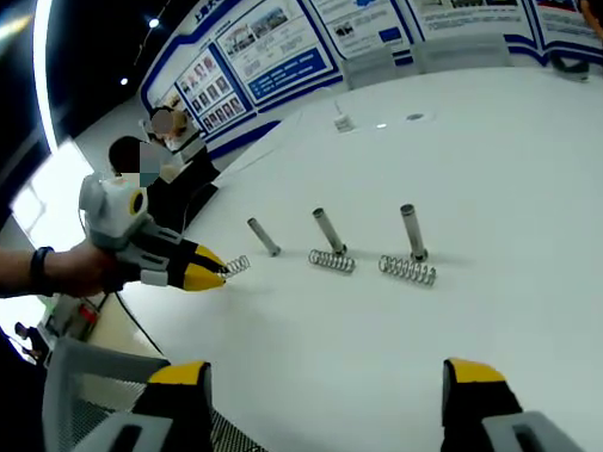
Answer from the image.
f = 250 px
Looking through the camera, point [391, 224] is about 10.4 inches away.
The distance between the lens and point [295, 257] is 12.0 inches.
In this image, the depth of point [334, 93] is roughly 88.2 inches.
The scene depth at point [422, 264] is 8.1 inches.
Depth-wise, point [147, 115] exceeds point [276, 85] by 51.0 inches.
The camera is separated from point [521, 113] by 12.0 inches.
As the crow flies, point [276, 85] to point [295, 257] is 105.9 inches.
